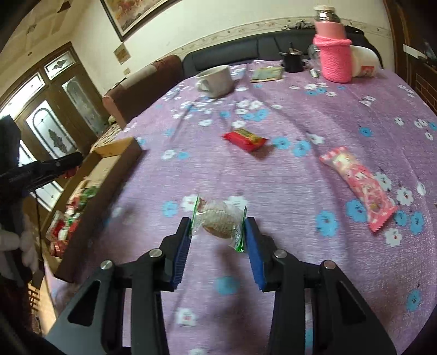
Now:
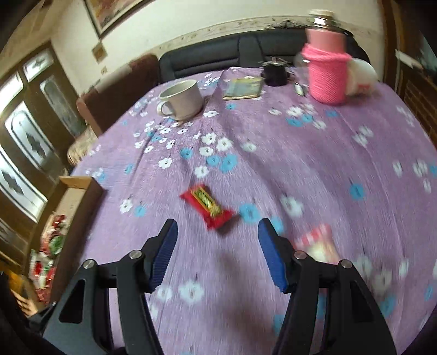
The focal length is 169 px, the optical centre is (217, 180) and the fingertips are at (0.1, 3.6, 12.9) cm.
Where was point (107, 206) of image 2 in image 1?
[146, 161]
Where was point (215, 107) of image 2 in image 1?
[245, 86]
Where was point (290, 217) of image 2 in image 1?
[315, 144]
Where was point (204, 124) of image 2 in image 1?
[237, 95]
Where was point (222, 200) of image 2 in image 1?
[258, 135]
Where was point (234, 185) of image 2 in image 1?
[267, 127]
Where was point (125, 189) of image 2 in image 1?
[166, 145]
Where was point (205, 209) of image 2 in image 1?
[247, 137]
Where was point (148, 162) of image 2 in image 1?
[188, 124]
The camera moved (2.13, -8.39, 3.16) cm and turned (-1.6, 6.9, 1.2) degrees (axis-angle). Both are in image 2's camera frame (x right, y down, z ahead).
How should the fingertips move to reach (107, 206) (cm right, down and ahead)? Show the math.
Same point in image 1: (146, 161)
Lens distortion: too large to triangulate
Estimated depth ≈ 23.2 cm
Right of the camera ≈ -18.0 cm
Down from the camera ≈ 4.3 cm
From the fingertips = (right, down, depth) − fingertips = (-18.0, 4.3, 23.2) − (0.1, 3.6, 12.9) = (-18.1, 0.7, 10.3) cm
Between the fingers? no
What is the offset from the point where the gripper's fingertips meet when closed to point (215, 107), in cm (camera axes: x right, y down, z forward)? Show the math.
Same point in image 1: (245, 86)
Lens distortion: too large to triangulate
Estimated depth ≈ 29.9 cm
Right of the camera ≈ -0.3 cm
Down from the camera ≈ -13.9 cm
From the fingertips = (right, down, depth) − fingertips = (-0.3, -13.9, 29.9) − (0.1, 3.6, 12.9) = (-0.4, -17.5, 17.0) cm
Between the fingers? no
